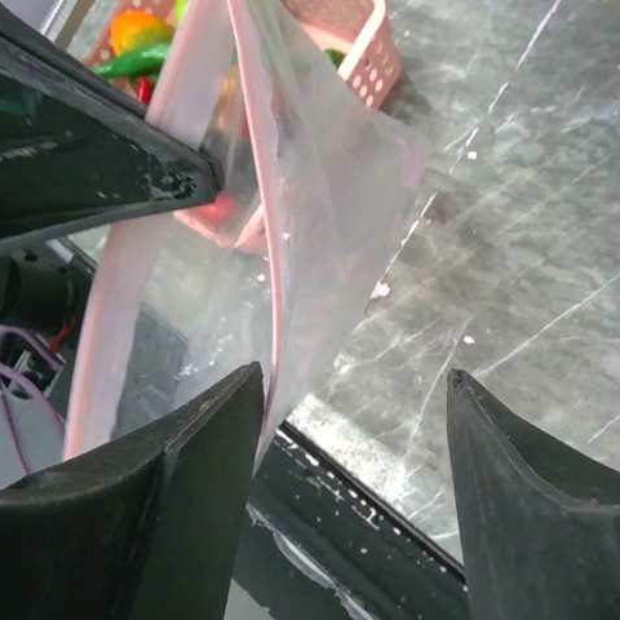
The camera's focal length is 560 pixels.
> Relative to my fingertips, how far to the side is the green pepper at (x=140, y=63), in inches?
Best guess: 7.6 in left.
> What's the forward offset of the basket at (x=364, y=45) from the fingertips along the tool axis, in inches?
The basket at (x=364, y=45) is 11.8 in ahead.
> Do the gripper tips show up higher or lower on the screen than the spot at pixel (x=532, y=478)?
The gripper tips are higher in the camera image.
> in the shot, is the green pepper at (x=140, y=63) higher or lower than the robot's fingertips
The green pepper at (x=140, y=63) is higher in the shot.
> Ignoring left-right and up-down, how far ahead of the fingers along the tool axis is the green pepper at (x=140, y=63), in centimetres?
About 37.8 cm along the axis.
